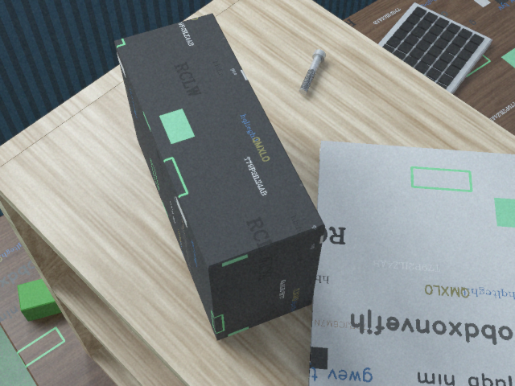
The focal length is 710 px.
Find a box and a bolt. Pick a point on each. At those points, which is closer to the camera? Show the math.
Box: pixel (221, 175), depth ≈ 35.6 cm
Bolt: pixel (312, 70), depth ≈ 51.3 cm
Compare the depths: 35.6 < 51.3
Closer to the camera: box
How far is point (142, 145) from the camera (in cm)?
45.9
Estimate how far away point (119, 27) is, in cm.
126.5
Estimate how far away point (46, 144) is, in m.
0.485
